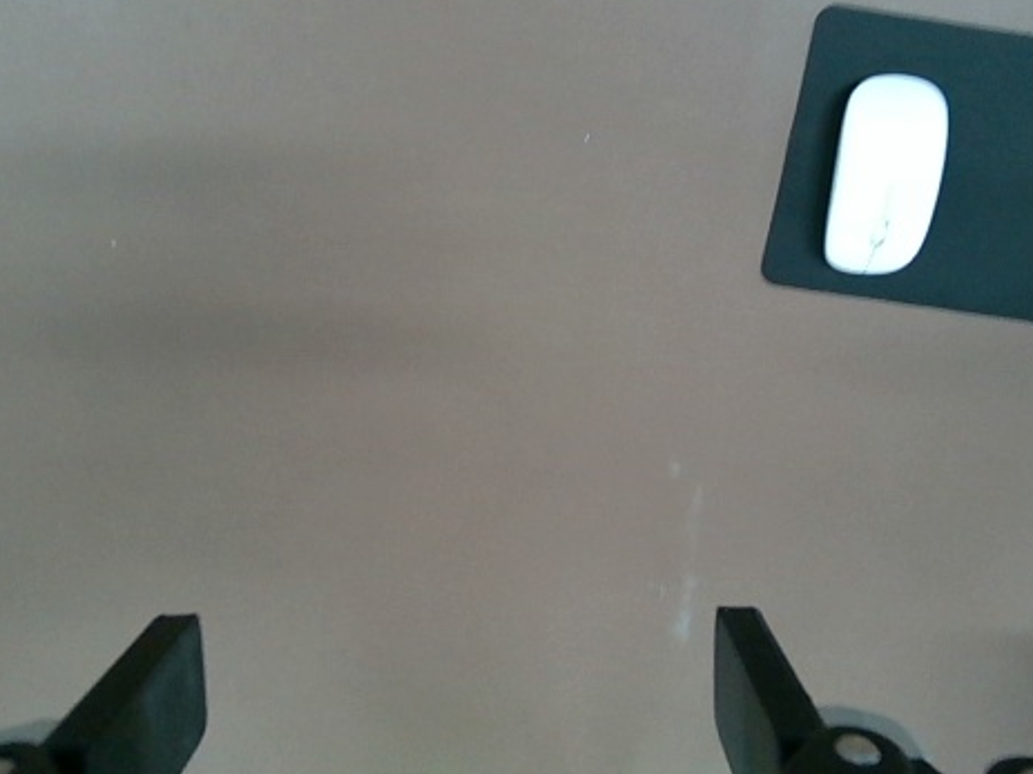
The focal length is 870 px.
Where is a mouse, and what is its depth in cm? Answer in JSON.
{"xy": [884, 175], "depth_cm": 48.1}
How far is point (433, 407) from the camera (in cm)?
55.1
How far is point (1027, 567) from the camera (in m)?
0.574
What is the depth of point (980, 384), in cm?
53.8
